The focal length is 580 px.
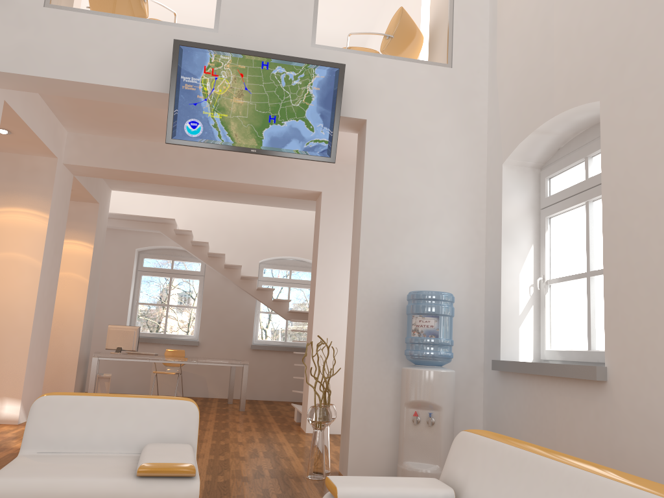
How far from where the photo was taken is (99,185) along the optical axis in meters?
8.75

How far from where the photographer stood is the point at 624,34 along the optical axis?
11.1 feet

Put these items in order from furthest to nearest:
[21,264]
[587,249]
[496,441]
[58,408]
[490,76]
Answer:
[21,264] → [490,76] → [587,249] → [58,408] → [496,441]

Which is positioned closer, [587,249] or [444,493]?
[444,493]

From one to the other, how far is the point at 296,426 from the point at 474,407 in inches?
128

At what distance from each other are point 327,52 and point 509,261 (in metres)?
2.39

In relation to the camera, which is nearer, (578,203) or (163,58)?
(578,203)

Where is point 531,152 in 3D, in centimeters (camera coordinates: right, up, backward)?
(162, 79, -467)

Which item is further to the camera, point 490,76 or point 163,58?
point 490,76

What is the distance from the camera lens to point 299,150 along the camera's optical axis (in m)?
4.78

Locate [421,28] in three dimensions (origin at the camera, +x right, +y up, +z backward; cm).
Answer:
(82, 203, -528)

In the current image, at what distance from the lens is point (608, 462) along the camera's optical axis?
3.19 metres

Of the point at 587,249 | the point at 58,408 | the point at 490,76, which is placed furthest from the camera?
the point at 490,76

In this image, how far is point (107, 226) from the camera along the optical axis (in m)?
10.1

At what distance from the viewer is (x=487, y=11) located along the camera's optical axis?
5406 mm

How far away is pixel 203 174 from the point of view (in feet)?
23.5

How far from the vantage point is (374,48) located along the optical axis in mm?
5163

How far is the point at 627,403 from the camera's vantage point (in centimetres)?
308

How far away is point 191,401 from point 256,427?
12.8 ft

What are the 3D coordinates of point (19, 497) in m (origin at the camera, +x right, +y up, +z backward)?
(-1.35, -1.08, -2.49)

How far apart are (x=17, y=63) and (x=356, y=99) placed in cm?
276

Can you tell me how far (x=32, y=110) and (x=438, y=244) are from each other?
4224 millimetres

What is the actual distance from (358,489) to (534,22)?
149 inches
